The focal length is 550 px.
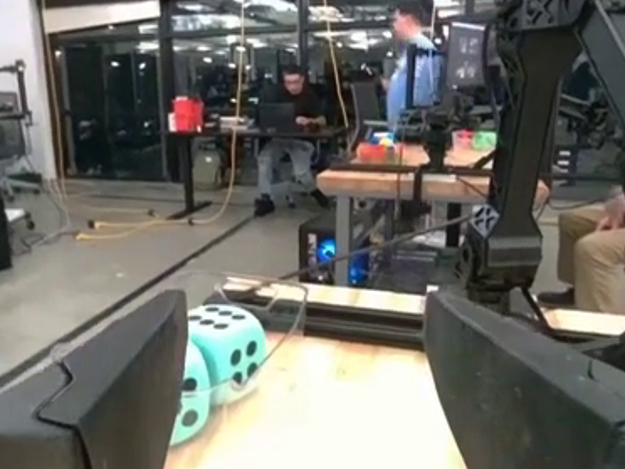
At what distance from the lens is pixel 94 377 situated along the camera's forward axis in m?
0.067

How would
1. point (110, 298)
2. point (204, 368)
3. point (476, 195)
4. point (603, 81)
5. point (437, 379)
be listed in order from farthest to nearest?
point (110, 298) → point (476, 195) → point (204, 368) → point (603, 81) → point (437, 379)

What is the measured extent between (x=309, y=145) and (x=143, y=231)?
4.987 feet

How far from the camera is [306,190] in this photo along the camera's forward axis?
4.595 meters

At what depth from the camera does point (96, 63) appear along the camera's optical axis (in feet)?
17.292

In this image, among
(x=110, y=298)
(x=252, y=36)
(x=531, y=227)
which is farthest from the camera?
(x=252, y=36)

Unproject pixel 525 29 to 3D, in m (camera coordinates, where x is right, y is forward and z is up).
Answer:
(0.192, 0.509, 0.187)

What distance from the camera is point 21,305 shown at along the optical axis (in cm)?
294.1

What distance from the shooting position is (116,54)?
5207 mm

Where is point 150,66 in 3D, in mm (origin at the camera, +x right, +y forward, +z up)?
(-1588, 5161, 1643)

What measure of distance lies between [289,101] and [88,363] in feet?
14.487

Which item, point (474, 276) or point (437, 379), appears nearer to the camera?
point (437, 379)

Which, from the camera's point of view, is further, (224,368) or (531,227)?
(531,227)

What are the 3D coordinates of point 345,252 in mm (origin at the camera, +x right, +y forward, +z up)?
(115, 2023, -67)

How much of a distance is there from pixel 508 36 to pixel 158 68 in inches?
200.03

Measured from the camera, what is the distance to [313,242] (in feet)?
8.441

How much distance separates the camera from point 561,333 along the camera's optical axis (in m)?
0.699

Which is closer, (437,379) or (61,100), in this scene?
(437,379)

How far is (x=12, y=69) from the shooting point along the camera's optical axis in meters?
4.143

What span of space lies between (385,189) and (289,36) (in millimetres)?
3306

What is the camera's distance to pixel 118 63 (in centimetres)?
522.4

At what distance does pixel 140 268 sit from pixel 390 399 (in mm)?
3163

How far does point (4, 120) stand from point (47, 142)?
1.701 meters
